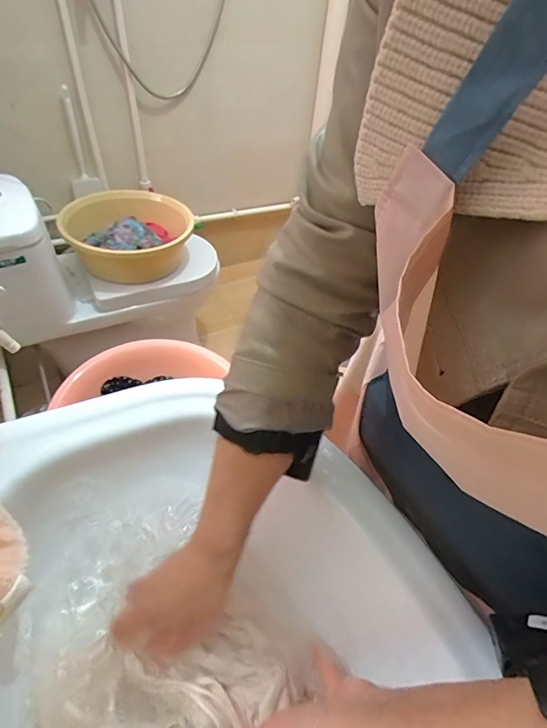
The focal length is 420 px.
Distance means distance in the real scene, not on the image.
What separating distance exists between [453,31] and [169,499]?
0.417m

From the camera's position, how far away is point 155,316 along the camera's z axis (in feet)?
4.296

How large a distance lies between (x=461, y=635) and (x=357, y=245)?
0.317 metres

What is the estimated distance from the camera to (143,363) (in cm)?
94.6

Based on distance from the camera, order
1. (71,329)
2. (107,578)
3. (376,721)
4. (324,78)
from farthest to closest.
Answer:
1. (324,78)
2. (71,329)
3. (107,578)
4. (376,721)

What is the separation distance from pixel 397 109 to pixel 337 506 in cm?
36.9

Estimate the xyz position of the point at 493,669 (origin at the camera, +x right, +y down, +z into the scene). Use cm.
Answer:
(16.1, 22.3, 30.3)

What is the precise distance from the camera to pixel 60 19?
111.0 cm

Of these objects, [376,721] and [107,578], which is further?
[107,578]

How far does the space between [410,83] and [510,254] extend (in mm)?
82

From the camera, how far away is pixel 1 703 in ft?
1.023

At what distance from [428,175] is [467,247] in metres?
0.036

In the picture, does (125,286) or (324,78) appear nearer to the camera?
(125,286)

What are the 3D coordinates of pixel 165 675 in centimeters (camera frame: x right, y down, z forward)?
(-8.7, 25.2, 33.4)

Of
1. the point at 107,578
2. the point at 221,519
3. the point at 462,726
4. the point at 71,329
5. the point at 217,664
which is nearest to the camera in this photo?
the point at 462,726

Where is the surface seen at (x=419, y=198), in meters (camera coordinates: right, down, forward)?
(0.065, -0.073, 0.184)

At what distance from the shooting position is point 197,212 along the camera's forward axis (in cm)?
178.1

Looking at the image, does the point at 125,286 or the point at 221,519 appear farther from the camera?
the point at 125,286

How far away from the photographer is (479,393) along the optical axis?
0.585ft

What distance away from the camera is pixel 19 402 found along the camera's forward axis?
127.8cm

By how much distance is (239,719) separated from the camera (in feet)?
1.050

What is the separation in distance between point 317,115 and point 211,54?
17.79 inches

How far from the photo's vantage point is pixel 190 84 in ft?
4.855
